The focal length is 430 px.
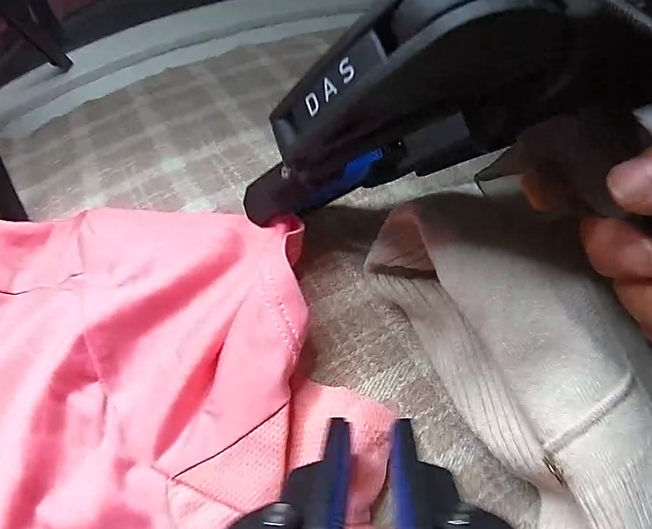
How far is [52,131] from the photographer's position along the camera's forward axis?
0.804 feet

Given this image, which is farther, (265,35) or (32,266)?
(265,35)

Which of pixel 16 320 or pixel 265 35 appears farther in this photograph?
pixel 265 35

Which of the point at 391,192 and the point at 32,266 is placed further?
the point at 391,192

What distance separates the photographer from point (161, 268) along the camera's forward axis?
0.152 metres

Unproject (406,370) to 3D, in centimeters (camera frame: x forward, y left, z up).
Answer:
(15.9, -3.1, -4.1)

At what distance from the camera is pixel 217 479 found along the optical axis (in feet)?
0.374

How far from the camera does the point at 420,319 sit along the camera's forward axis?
0.514ft

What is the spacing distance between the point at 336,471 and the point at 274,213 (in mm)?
99

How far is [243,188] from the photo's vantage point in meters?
0.212

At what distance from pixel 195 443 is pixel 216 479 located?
0.044 ft

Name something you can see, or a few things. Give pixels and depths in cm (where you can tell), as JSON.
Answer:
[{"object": "cream ribbed garment", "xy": [554, 377]}, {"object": "plaid blanket", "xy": [154, 129], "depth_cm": 24.1}, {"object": "pink shirt", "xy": [58, 363], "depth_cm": 12.7}]

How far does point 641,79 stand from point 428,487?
0.335 ft

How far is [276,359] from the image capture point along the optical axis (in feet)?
0.434

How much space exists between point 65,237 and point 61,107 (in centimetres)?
16.8

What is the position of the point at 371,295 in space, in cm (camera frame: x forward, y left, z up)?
(17.8, -1.9, -1.3)

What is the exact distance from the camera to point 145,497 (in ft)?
0.360

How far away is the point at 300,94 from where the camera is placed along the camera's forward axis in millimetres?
97
